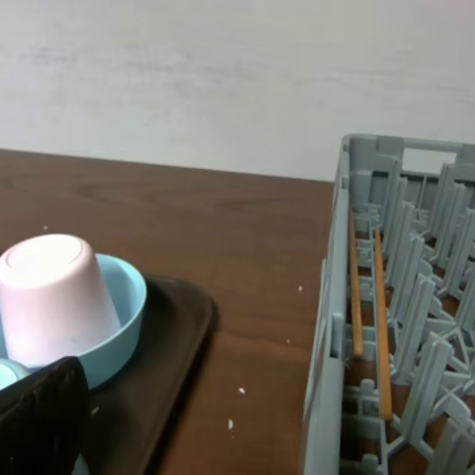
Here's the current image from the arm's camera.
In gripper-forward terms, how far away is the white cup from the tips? 139 mm
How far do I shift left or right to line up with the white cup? left 136 mm
